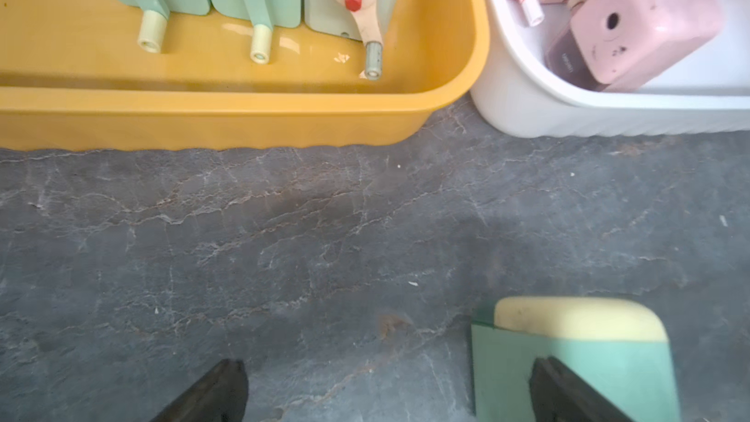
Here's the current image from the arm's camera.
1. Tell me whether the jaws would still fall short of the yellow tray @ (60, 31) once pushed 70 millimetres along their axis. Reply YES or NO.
YES
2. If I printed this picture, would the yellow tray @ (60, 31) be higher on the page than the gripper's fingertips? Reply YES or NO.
YES
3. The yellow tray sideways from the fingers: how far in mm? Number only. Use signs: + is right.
-192
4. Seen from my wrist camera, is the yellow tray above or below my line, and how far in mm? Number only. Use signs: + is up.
+87
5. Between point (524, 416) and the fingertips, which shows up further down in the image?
point (524, 416)
